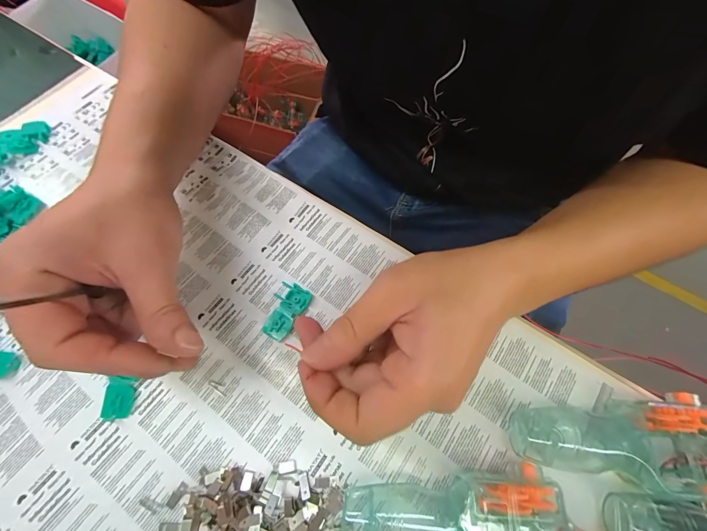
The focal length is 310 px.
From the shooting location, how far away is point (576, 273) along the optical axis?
198 millimetres

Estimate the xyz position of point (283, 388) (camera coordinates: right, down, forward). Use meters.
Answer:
(-0.048, 0.085, 0.218)

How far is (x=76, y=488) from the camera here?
0.633ft

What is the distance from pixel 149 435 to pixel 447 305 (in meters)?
0.209

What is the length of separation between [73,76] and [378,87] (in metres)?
0.332

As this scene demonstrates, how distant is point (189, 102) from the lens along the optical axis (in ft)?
0.789

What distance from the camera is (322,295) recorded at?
9.63 inches

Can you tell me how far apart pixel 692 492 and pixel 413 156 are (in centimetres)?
31.2

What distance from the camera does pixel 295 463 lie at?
0.200 meters

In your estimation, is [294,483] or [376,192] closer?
[294,483]

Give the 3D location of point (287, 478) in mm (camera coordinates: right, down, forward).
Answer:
(-41, 132, 196)

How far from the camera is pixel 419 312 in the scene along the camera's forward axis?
15.5cm

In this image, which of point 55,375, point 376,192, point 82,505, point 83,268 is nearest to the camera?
point 83,268

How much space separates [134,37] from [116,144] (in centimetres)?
12.6

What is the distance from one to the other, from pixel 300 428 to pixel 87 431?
0.452 feet

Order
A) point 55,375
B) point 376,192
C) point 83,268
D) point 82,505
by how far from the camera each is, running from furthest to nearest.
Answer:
point 376,192 → point 55,375 → point 82,505 → point 83,268

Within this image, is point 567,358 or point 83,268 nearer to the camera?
point 83,268

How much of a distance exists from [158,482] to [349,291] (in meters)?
0.173

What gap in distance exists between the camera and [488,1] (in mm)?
260

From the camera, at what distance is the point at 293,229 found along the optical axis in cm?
26.9

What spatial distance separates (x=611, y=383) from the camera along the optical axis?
21.7cm

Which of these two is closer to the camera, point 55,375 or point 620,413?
point 620,413

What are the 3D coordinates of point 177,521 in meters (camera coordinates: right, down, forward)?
(-0.105, 0.153, 0.187)
